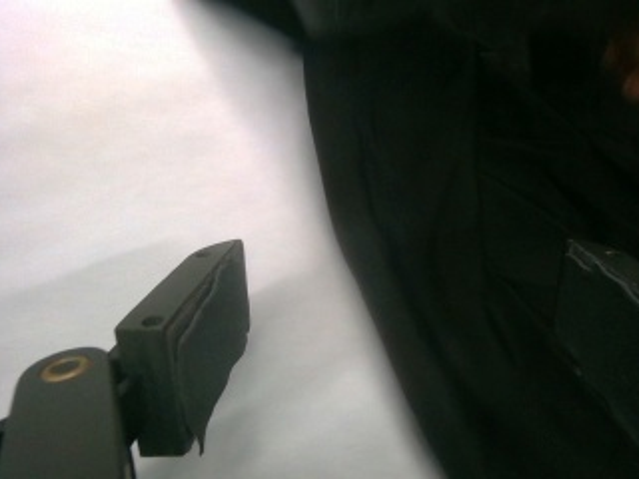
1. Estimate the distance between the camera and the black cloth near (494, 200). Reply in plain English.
The depth of the black cloth near (494, 200) is 14.7cm.
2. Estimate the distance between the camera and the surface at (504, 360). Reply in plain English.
The depth of the surface at (504, 360) is 11.4cm.
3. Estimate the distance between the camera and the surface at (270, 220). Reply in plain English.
The depth of the surface at (270, 220) is 13.3cm.
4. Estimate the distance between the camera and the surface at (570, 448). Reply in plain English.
The depth of the surface at (570, 448) is 10.4cm.
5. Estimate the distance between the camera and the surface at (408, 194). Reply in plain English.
The depth of the surface at (408, 194) is 13.4cm.
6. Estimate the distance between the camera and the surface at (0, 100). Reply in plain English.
The depth of the surface at (0, 100) is 13.2cm.
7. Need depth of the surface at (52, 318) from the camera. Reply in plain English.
From the lens, the surface at (52, 318) is about 11.1cm away.
